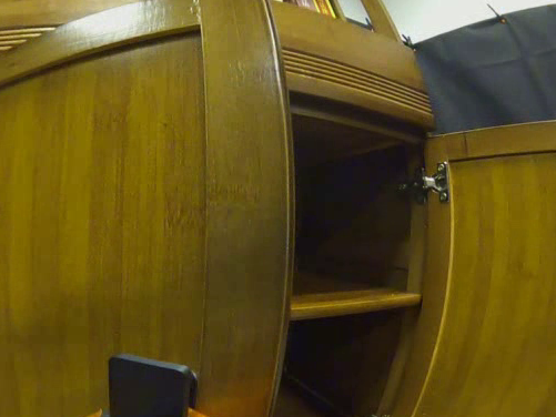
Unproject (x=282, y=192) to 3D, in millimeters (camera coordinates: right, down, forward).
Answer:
(2, -8, 150)

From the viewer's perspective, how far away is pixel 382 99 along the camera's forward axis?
15.36 inches

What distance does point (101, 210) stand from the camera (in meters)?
0.161

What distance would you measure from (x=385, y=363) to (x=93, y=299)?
0.437 meters

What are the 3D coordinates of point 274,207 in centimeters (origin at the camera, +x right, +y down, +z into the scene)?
(-0.1, 0.0, 14.9)

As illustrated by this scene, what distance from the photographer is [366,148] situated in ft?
1.639

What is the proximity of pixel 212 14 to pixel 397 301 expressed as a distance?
1.160 ft

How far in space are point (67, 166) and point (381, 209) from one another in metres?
0.454

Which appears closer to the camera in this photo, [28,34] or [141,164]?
[141,164]

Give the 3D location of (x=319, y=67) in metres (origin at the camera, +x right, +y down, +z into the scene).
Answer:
(0.058, -0.172, 0.363)

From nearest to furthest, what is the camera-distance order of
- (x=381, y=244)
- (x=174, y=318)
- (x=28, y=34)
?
(x=174, y=318)
(x=28, y=34)
(x=381, y=244)

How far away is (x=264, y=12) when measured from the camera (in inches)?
6.44

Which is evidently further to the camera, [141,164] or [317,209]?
[317,209]

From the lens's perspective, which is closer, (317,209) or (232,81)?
(232,81)

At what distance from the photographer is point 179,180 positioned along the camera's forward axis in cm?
15.9

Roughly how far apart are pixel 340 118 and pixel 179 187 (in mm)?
263

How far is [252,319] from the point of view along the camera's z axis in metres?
0.144

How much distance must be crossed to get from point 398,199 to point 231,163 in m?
0.395

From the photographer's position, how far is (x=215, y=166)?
15.3 cm

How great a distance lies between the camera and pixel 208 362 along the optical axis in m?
0.144

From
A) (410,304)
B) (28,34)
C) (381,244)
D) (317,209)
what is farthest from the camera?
(317,209)

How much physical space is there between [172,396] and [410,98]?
0.436 meters

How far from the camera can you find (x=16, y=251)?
0.165 m
